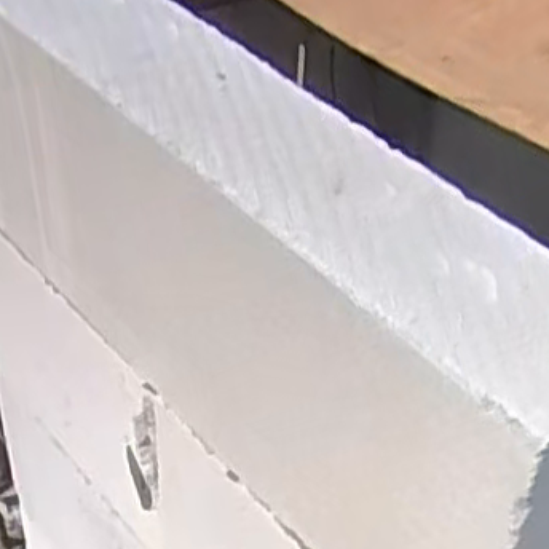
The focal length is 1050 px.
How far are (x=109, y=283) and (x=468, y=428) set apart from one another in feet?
1.307

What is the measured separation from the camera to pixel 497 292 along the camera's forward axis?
18.84 inches

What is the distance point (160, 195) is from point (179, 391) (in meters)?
0.163

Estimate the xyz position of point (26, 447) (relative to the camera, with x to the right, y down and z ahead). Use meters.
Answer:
(-0.258, 0.180, 1.085)

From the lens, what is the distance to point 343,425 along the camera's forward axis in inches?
21.85

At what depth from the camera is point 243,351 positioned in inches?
24.95

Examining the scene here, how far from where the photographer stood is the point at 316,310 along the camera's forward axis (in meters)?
0.523

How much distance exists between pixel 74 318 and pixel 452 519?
0.421 metres

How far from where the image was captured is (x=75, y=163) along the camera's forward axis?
694mm

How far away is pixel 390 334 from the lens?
0.458 meters

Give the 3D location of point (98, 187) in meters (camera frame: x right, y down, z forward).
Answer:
(-0.114, -0.055, 0.698)

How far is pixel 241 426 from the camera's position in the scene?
66.2 cm

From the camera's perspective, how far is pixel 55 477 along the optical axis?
1.071 m

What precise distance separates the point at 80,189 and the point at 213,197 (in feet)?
0.630

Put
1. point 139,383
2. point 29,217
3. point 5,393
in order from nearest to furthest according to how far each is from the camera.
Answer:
point 139,383, point 29,217, point 5,393

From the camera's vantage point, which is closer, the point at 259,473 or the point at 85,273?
the point at 259,473

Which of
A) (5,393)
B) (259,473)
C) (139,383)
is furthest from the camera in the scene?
(5,393)

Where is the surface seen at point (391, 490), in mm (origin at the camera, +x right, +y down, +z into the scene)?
(60, 110, 528)

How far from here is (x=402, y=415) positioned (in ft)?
1.599

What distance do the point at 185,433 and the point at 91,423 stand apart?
203 millimetres

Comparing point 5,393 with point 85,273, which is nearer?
point 85,273

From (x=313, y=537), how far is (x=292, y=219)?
20.8 cm
